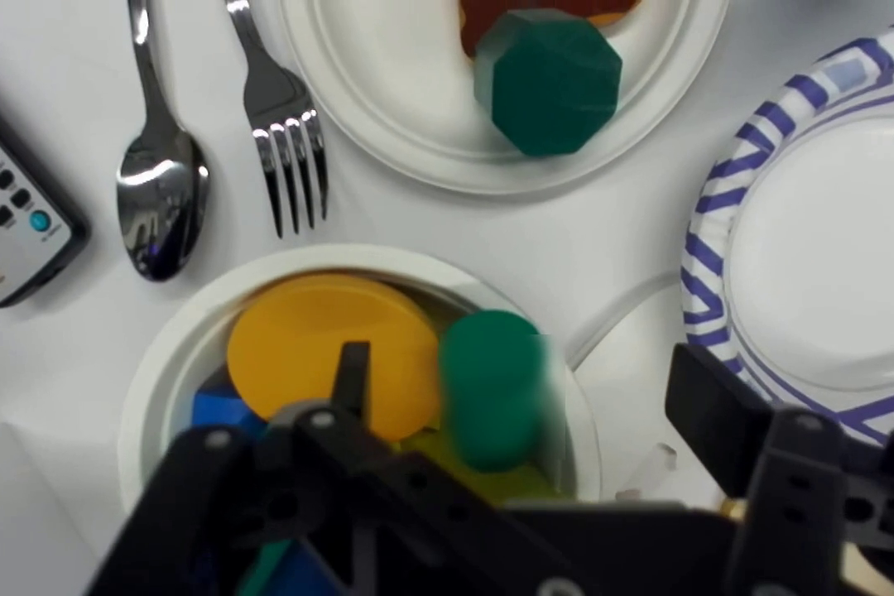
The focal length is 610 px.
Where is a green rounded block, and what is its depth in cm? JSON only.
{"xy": [545, 63], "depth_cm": 16.9}
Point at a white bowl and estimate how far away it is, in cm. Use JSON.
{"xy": [185, 353], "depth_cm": 19.6}
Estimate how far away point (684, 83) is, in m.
0.20
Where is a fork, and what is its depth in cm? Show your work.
Location: (281, 110)
Edge pixels: (249, 120), (313, 103)
Size in pixels = √((313 − 249)² + (120 − 103)²) = 66 px
Real size ≈ 2.4 cm
Distance = focal length × real size / size in pixels = 610 × 2.4 / 66 = 22.2 cm
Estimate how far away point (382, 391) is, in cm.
19.3
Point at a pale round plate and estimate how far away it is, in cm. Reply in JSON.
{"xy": [384, 64], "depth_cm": 21.7}
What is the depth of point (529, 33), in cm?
16.6
